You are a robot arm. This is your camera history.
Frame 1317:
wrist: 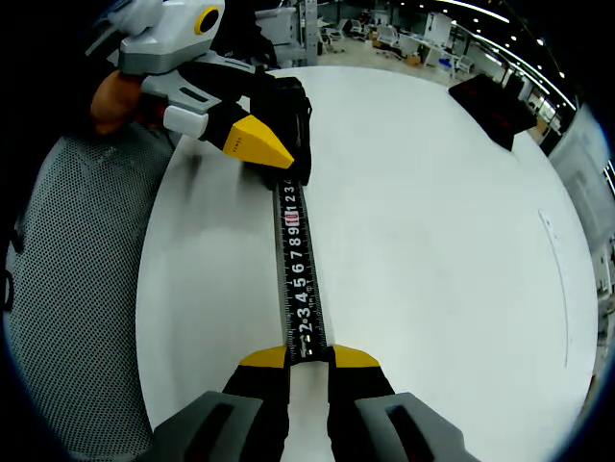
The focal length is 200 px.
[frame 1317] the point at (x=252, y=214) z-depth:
16.6 cm.
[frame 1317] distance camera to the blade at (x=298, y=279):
12.2 cm.
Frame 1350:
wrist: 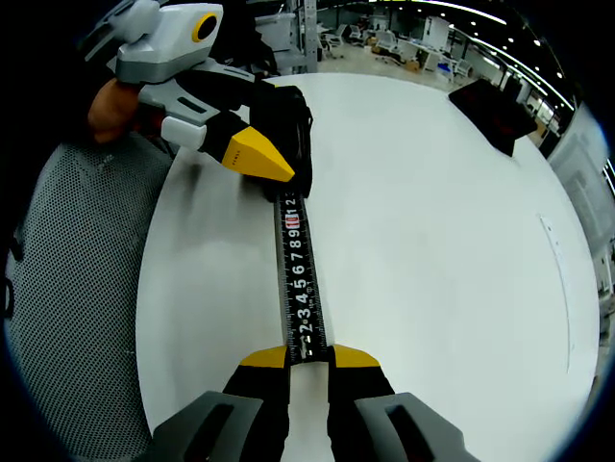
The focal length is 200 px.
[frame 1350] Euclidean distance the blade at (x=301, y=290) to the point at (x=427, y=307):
10.1 cm.
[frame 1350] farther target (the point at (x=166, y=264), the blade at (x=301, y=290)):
The point at (x=166, y=264).
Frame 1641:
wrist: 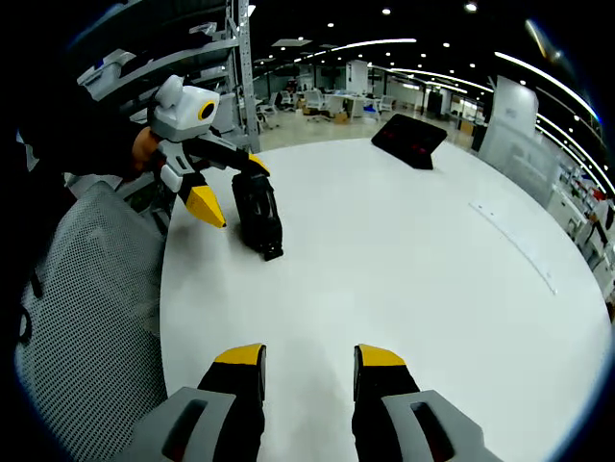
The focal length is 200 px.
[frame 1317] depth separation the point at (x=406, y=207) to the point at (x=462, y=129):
7.4 cm.
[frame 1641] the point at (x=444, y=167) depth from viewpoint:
48.6 cm.
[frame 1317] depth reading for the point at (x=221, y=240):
15.6 cm.
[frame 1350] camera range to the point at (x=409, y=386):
10.9 cm.
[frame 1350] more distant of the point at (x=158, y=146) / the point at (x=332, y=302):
The point at (x=158, y=146).
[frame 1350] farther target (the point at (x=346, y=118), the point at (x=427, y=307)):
The point at (x=346, y=118).
